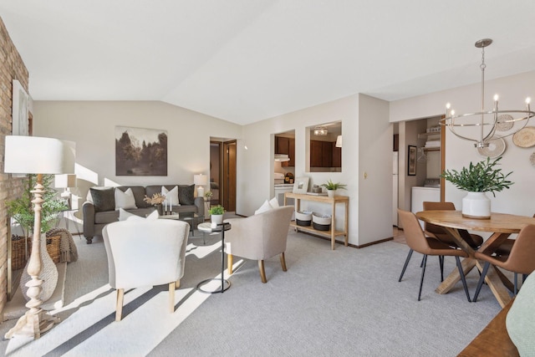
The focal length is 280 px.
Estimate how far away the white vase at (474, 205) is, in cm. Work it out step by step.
Endpoints: (461, 205), (490, 205)
Actual size ~ 29.4 cm
Size in the image = 490 - 461 = 29 px
Distance = focal length * actual size / size in the image = 280 * 29.4 / 29 = 283.9 cm
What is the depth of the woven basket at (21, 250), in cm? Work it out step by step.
Endpoints: (20, 236), (20, 269)
Actual size ~ 37.4 cm
Size in the image = 269 - 236 = 33 px
Distance = focal length * actual size / size in the image = 280 * 37.4 / 33 = 317.3 cm
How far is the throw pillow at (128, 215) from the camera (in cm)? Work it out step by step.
Endpoints: (118, 216), (139, 216)
Actual size ~ 22.6 cm
Size in the image = 139 - 118 = 21 px
Distance = focal length * actual size / size in the image = 280 * 22.6 / 21 = 301.3 cm
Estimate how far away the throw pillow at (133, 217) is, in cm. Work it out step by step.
Endpoints: (125, 219), (159, 214)
Actual size ~ 30.4 cm
Size in the image = sqrt((159 - 125)**2 + (219 - 214)**2) = 34 px
Distance = focal length * actual size / size in the image = 280 * 30.4 / 34 = 250.4 cm
